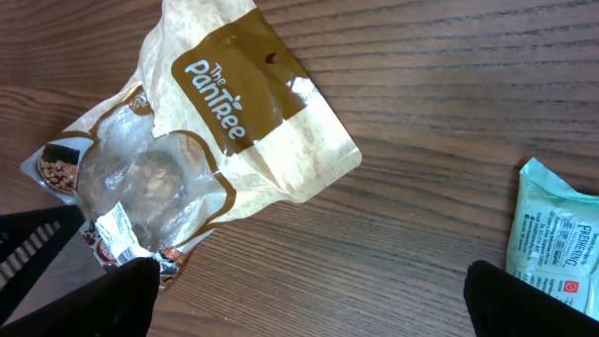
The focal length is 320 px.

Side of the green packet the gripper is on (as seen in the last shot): left
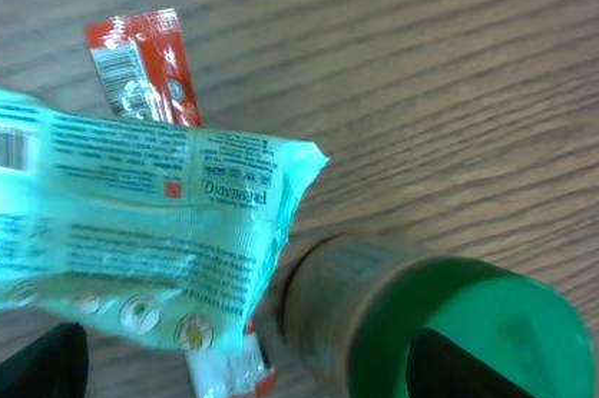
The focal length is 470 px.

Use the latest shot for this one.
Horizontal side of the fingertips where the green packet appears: left
